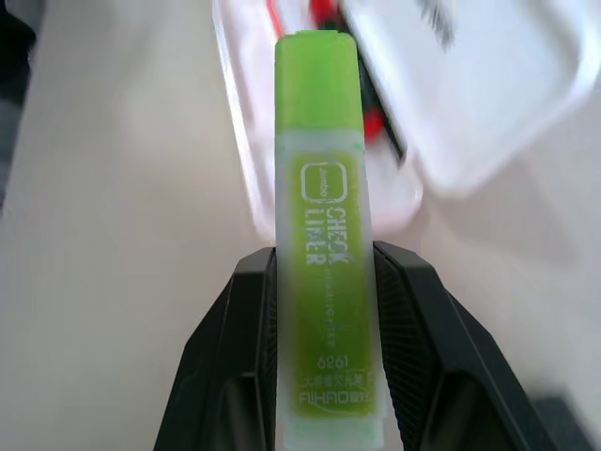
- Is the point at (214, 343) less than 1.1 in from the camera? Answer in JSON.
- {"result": false}
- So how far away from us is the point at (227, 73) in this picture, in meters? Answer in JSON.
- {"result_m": 0.230}
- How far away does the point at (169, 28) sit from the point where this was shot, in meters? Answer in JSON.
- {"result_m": 0.247}
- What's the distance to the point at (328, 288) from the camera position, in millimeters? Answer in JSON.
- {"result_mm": 85}
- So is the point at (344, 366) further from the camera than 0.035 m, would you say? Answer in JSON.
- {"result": true}
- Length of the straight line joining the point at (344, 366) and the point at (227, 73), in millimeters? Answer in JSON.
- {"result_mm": 202}
